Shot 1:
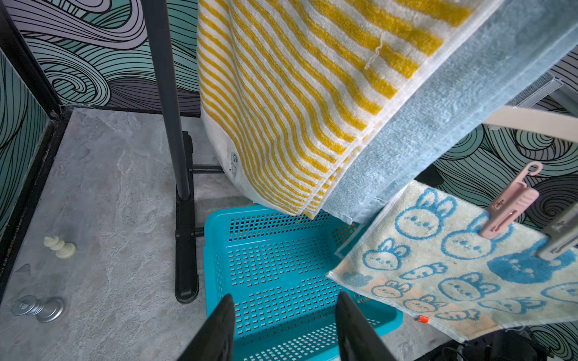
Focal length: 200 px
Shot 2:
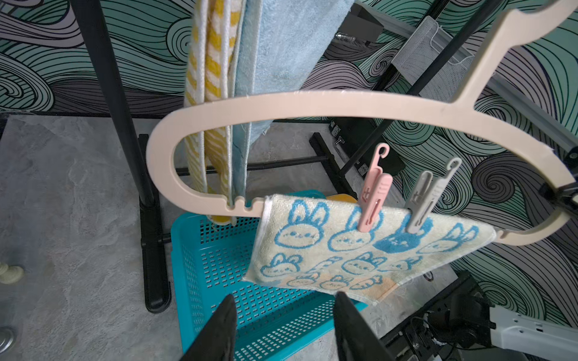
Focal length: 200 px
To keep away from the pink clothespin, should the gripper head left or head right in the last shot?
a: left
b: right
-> a
